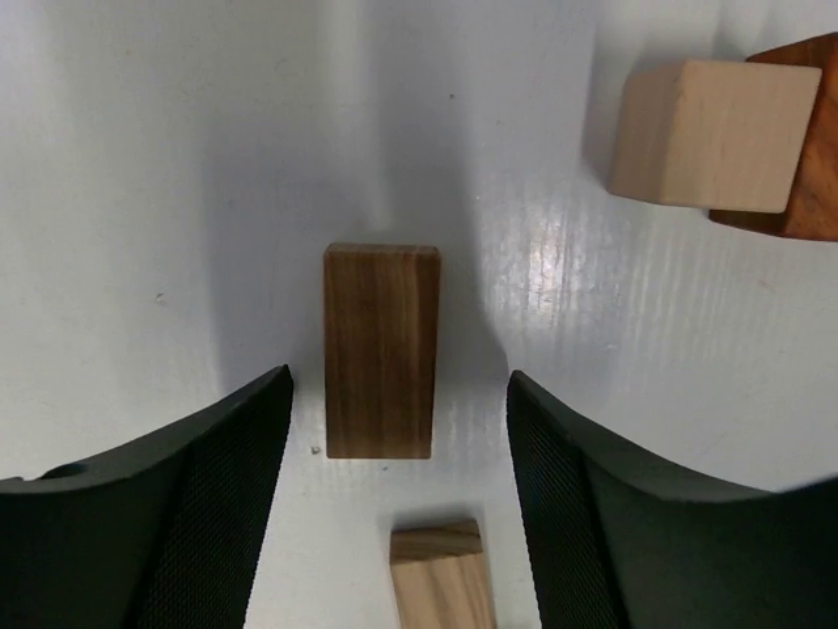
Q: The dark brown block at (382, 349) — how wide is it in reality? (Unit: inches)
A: 1.1 in
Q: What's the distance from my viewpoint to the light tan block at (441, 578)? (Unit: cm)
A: 16.0 cm
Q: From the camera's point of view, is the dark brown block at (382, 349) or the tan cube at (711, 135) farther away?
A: the dark brown block
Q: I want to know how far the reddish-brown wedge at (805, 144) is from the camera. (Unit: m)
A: 0.108 m
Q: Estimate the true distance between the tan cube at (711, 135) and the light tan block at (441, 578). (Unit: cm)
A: 14.2 cm
